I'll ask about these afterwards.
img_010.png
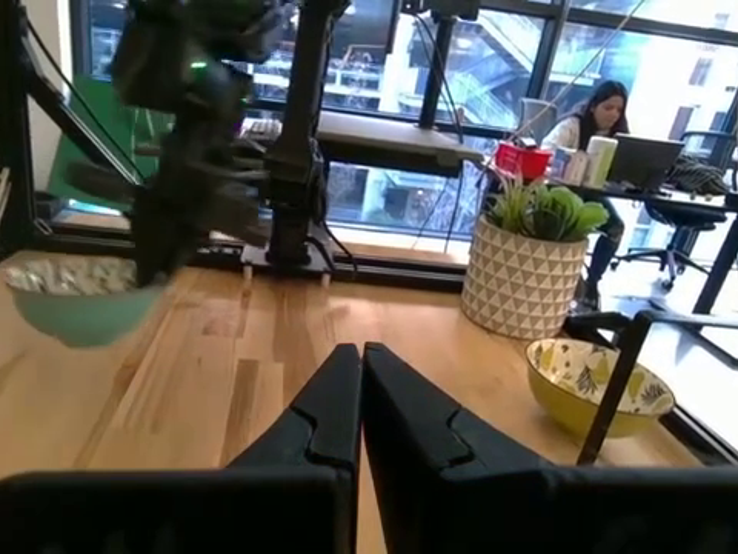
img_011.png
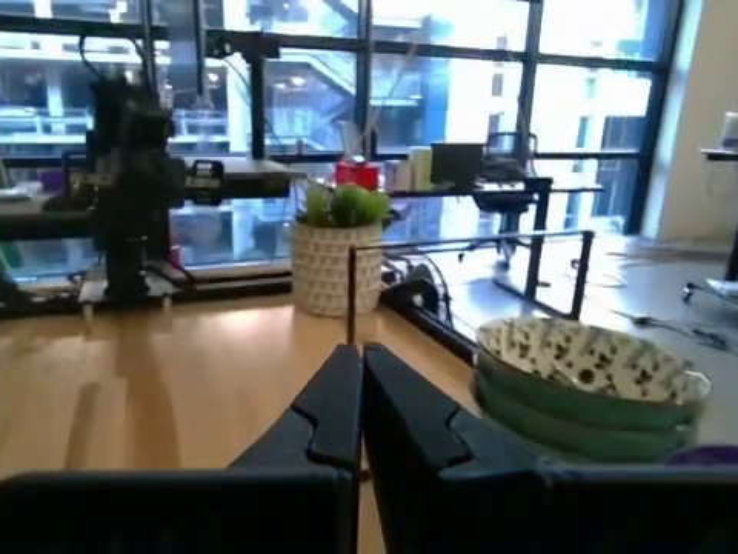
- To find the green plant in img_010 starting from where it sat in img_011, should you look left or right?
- right
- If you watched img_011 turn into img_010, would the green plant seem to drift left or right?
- right
